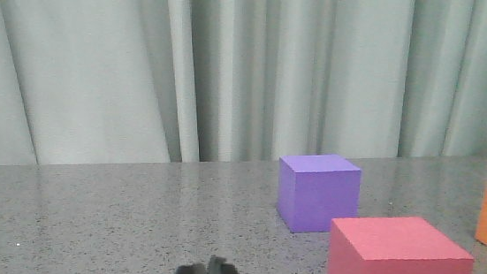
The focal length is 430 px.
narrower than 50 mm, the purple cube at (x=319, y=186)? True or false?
false
